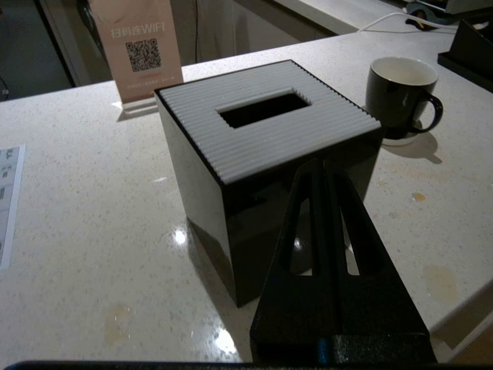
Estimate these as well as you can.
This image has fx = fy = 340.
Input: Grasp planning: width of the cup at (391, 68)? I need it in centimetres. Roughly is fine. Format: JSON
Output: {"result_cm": 9}
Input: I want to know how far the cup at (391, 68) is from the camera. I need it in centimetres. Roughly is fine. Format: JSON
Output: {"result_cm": 48}
